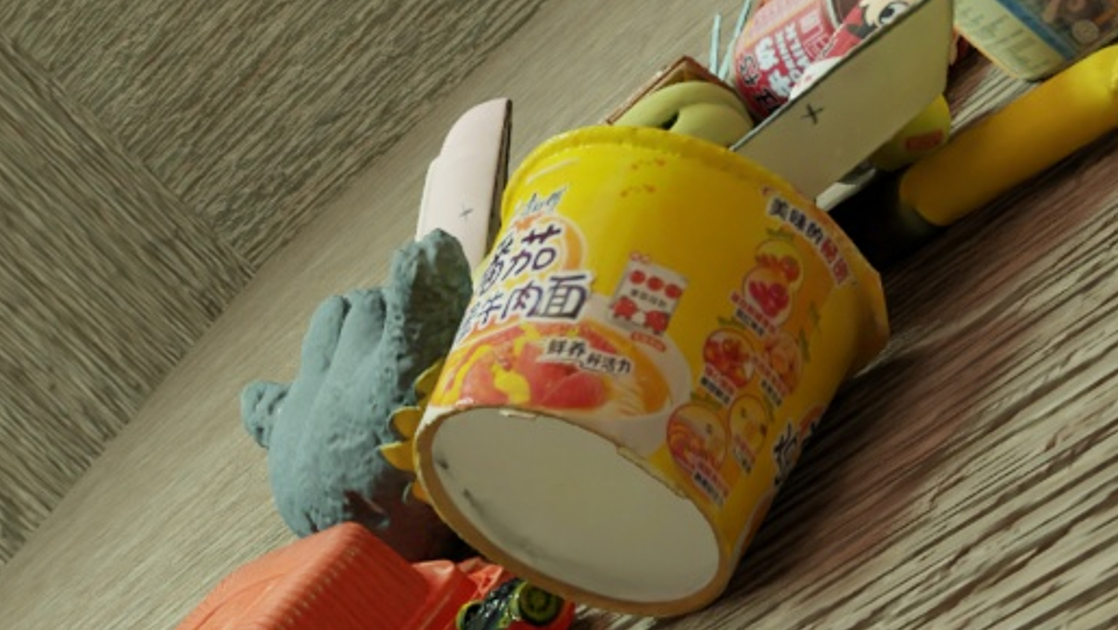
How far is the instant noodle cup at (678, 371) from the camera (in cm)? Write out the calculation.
Edge pixels: (762, 166), (501, 566)
Real size ~ 15.6 cm
Size in the image = sqrt((762 - 501)**2 + (566 - 166)**2) = 478 px
Focal length ~ 1990 px
Distance from the camera = focal length * real size / size in the image = 1990 * 15.6 / 478 = 64.9 cm
